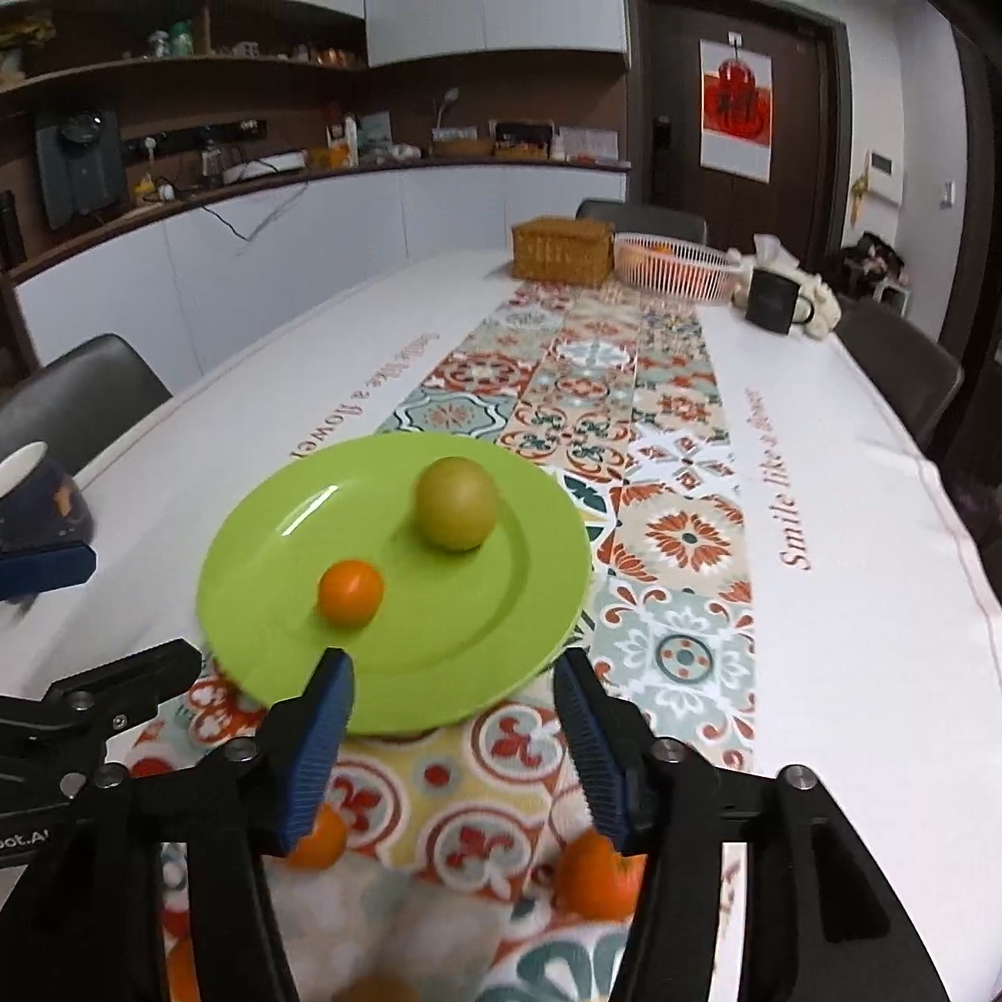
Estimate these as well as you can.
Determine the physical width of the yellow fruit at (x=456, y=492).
About 4.3 cm

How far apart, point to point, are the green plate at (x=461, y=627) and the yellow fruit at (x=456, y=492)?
About 6.8 cm

